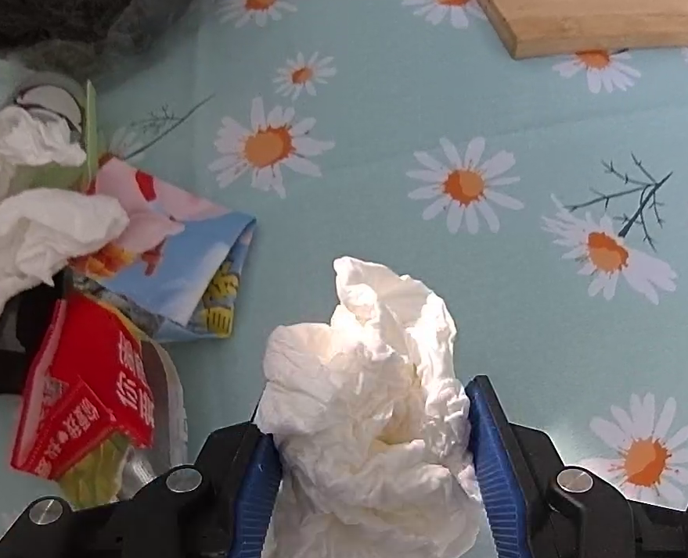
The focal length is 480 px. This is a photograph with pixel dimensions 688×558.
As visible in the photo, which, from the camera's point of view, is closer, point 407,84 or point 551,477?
point 551,477

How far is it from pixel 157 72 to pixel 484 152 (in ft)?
0.712

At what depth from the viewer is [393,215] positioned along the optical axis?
0.224m

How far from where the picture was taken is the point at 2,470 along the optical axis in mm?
205

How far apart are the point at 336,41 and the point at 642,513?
0.284 meters

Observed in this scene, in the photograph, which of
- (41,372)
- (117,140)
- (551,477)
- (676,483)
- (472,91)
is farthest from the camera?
(117,140)

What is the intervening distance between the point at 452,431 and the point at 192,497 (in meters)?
0.059

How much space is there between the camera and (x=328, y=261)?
0.722ft

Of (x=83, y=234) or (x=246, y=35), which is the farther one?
(x=246, y=35)

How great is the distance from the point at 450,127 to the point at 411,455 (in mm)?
186

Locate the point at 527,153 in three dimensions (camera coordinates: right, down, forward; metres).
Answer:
(0.093, -0.064, 0.226)

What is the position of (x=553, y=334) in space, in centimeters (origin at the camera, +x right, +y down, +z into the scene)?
(9.1, 2.4, 19.4)

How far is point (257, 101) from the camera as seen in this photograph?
26.1 cm

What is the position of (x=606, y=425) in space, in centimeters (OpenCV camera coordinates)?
(11.1, 6.3, 17.7)

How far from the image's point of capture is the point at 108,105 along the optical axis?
28.2 cm

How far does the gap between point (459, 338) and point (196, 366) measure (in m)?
0.118

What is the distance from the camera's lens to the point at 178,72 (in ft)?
0.923

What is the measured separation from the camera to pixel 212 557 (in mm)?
63

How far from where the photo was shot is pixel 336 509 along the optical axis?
0.098 m

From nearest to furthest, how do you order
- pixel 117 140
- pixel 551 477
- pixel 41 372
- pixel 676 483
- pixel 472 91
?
pixel 551 477 → pixel 676 483 → pixel 41 372 → pixel 472 91 → pixel 117 140

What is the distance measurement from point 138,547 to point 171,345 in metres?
0.165

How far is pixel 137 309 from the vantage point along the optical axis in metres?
0.190

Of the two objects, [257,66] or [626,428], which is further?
[257,66]
